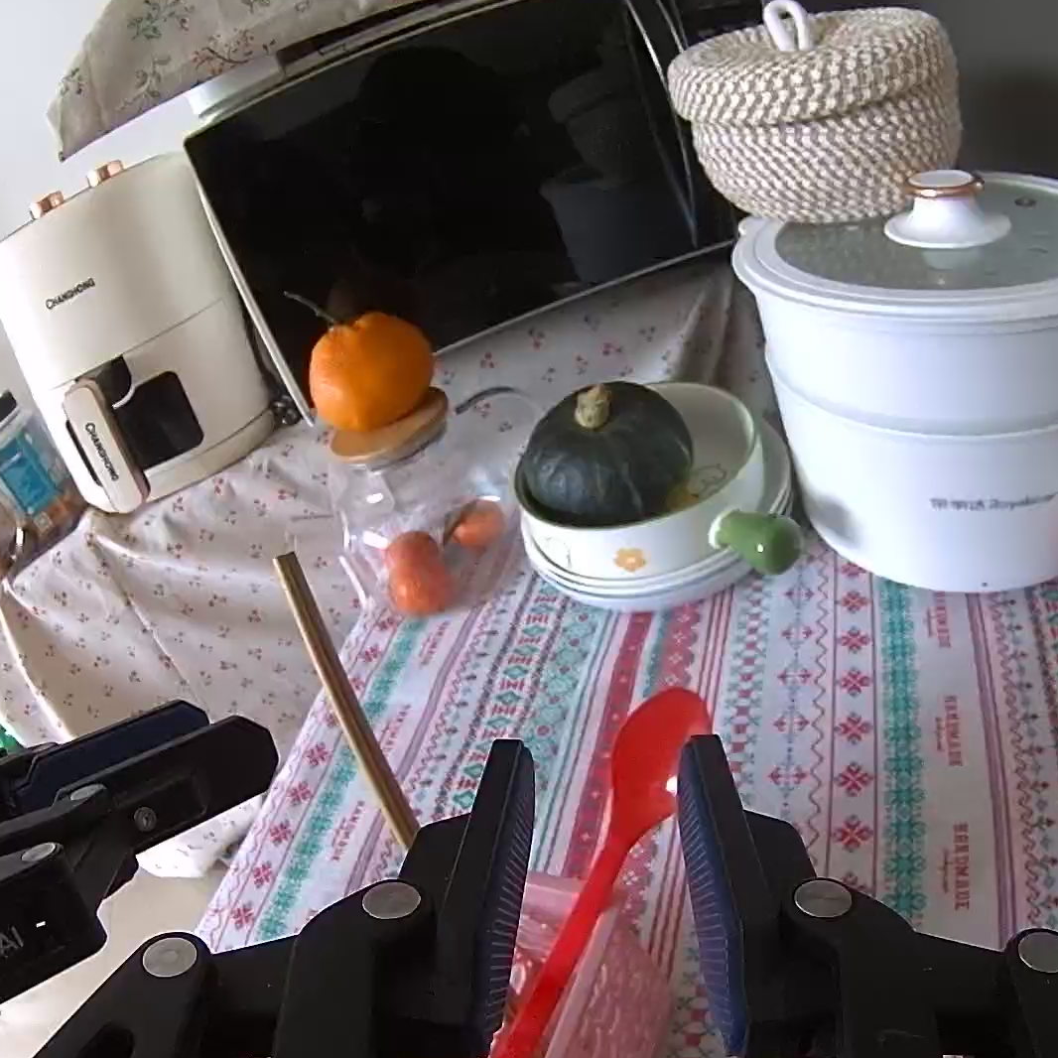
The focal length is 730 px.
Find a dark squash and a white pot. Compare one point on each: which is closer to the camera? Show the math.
Dark squash: pixel (605, 459), depth ~ 41.4 cm
White pot: pixel (987, 311), depth ~ 26.0 cm
Comparison: 26.0 < 41.4
Answer: white pot
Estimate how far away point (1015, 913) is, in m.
0.246
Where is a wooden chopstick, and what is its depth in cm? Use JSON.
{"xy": [341, 696], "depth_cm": 22.8}
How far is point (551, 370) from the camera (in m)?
0.632
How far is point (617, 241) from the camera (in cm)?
55.6
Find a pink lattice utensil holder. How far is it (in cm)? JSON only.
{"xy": [611, 1018], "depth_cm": 20.5}
